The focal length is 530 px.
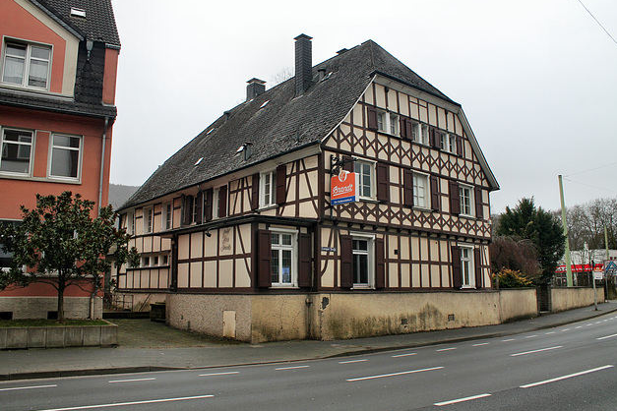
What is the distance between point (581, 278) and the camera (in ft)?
158

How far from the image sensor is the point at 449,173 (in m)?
24.9

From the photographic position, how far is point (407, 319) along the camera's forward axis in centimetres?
2089

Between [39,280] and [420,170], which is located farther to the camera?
[420,170]

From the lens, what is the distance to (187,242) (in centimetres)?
2168

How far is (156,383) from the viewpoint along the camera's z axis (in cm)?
982

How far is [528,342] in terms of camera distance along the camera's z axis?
17228mm

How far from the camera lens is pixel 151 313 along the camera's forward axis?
2377 cm

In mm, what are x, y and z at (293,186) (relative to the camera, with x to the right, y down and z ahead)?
(-555, -722, 19826)

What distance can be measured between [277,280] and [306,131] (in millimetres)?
5972

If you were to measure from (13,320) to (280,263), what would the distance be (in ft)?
26.9

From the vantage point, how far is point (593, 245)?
66.5 m

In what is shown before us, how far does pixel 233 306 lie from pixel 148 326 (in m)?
5.27

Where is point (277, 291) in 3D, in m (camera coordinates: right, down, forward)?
(-1.02, 2.87, 17.61)

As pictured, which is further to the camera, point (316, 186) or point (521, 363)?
point (316, 186)

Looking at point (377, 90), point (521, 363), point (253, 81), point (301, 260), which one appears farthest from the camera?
point (253, 81)

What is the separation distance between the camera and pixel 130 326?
20.5 meters

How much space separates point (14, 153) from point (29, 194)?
53.9 inches

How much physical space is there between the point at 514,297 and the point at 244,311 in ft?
54.6

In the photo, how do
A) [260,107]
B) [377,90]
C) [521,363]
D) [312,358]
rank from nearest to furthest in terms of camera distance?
[521,363], [312,358], [377,90], [260,107]

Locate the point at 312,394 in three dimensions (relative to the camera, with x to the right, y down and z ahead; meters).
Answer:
(0.06, 3.05, 8.51)

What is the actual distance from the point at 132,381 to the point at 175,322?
1137cm

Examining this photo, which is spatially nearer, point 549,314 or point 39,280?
point 39,280
